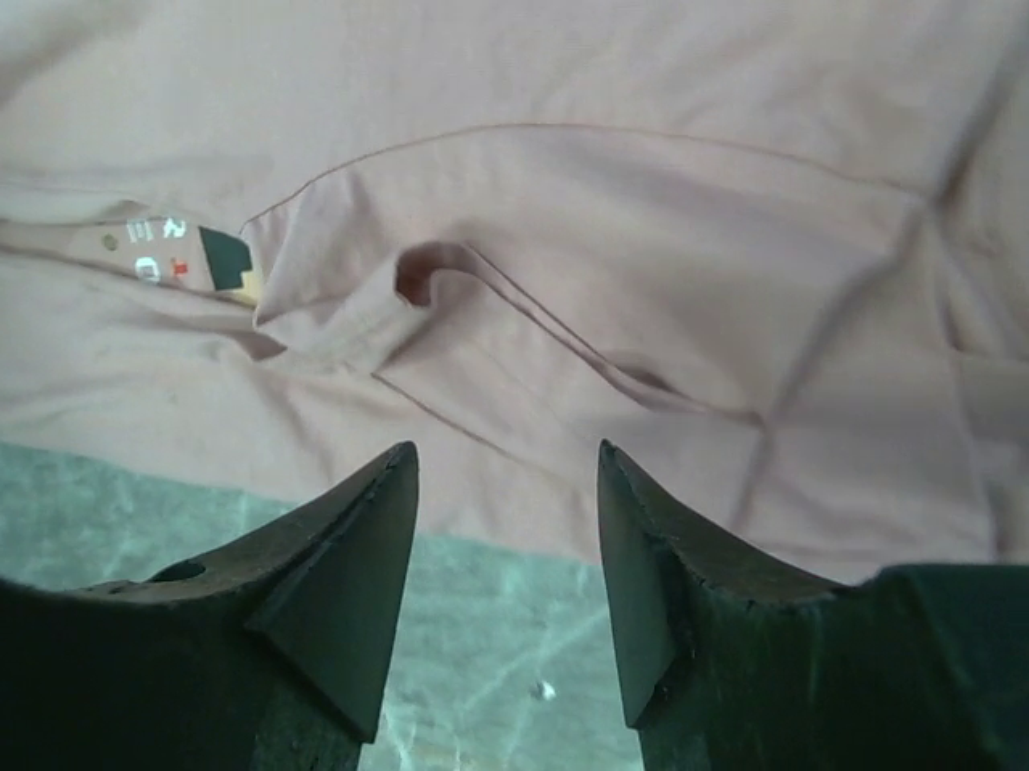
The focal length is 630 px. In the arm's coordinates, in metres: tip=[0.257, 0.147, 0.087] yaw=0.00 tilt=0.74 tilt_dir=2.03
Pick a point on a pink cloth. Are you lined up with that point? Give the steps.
Pink cloth: at (713, 236)
Going straight down, the gripper lands at: (598, 388)
Offset right in the image ≈ 0.036 m
Offset up in the image ≈ 0.051 m
Image right, in the arm's axes = (cos(yaw), sin(yaw)) = (cos(0.00), sin(0.00)) = (1.000, 0.000)
Image up, in the arm's axes = (-sin(yaw), cos(yaw)) = (0.000, 1.000)
Move = offset right × image right + offset up × image up = 0.036 × (1.000, 0.000) + 0.051 × (0.000, 1.000) = (0.036, 0.051) m
Target = tip + move = (0.257, 0.147) + (0.036, 0.051) = (0.293, 0.198) m
Distance to move = √(0.036² + 0.051²) = 0.062 m
Lined up (within 0.02 m)? 0.062 ≥ 0.02, so no
